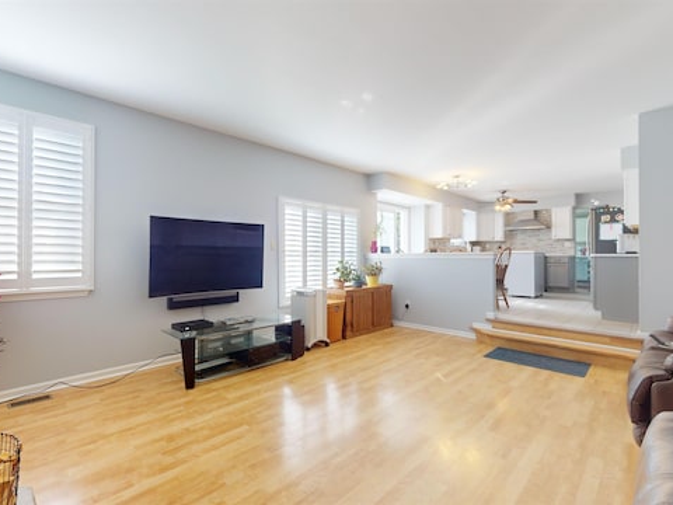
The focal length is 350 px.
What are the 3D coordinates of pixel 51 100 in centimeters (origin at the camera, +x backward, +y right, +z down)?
(-272, -243, -129)

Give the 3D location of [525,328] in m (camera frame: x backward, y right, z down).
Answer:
(-4.85, 2.35, 0.97)

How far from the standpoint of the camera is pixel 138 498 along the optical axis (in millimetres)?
1595

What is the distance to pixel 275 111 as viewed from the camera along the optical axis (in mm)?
3465

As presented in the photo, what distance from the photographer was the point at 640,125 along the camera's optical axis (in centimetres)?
398

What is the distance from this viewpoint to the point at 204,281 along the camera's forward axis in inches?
139

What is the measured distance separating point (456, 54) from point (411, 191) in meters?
4.21

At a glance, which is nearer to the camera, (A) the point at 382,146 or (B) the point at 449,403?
(B) the point at 449,403

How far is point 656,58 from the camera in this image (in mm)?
2866

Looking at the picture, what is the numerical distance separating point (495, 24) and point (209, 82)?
2.09m

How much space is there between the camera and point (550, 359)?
430 cm

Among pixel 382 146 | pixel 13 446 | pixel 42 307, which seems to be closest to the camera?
pixel 13 446

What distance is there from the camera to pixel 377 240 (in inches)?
263

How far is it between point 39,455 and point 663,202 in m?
5.50

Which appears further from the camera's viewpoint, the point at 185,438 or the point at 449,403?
the point at 449,403

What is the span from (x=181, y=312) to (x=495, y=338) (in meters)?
3.91

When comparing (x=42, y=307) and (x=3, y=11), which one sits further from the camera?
(x=42, y=307)

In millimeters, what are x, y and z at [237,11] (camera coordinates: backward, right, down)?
(-2041, -598, -1429)

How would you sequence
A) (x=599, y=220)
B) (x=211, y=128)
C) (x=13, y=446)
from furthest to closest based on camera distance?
(x=599, y=220), (x=211, y=128), (x=13, y=446)

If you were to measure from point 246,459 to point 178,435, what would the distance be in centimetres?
54

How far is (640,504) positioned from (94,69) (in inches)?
150

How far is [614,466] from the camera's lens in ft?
7.10

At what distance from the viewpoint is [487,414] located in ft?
9.04
